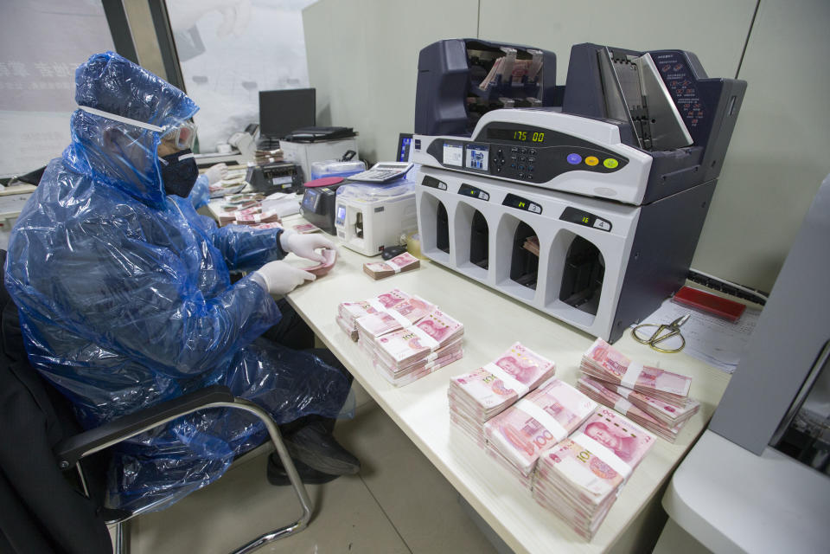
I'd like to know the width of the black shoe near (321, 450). 103 mm
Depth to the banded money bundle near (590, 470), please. 552 mm
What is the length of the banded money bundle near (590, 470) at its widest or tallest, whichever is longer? 148 mm
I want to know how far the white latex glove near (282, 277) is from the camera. 1015 mm
